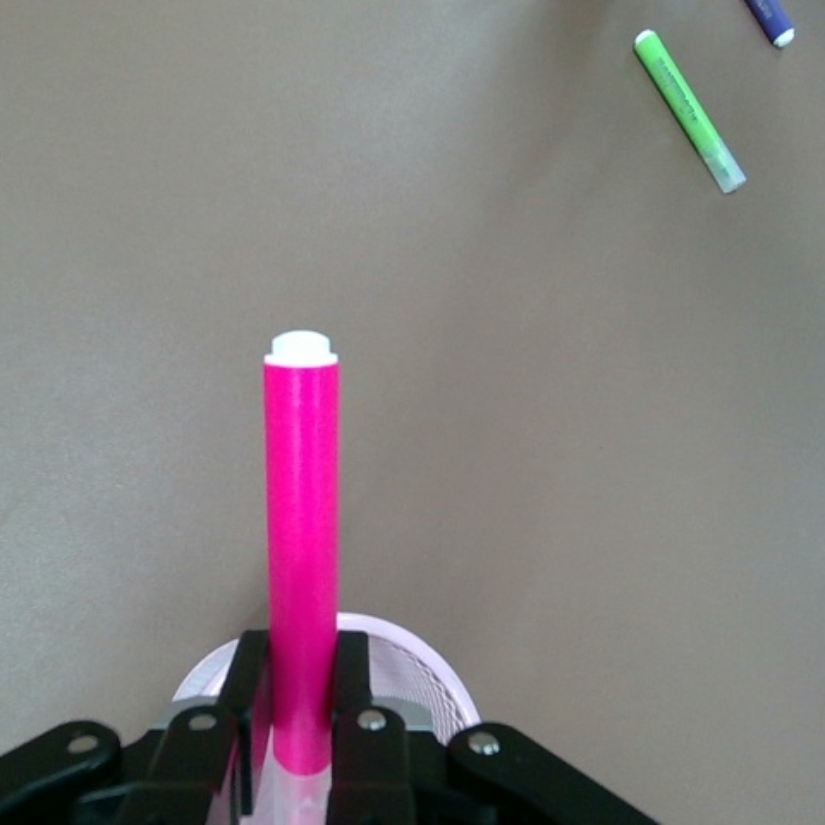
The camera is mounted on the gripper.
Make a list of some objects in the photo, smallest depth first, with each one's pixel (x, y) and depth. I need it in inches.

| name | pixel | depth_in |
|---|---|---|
| white mesh cup | [403, 666] | 7.8 |
| green marker | [653, 55] | 18.3 |

